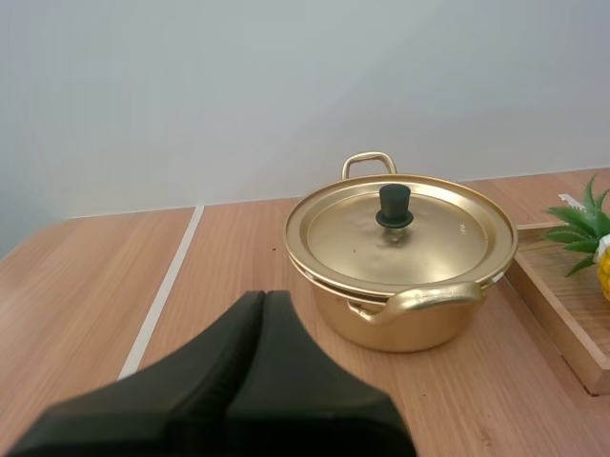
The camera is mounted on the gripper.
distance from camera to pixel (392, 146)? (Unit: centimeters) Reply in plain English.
Looks like 46.7 cm.

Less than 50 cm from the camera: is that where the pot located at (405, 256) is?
Yes.

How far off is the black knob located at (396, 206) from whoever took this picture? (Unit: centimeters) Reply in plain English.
26.9 cm or so.

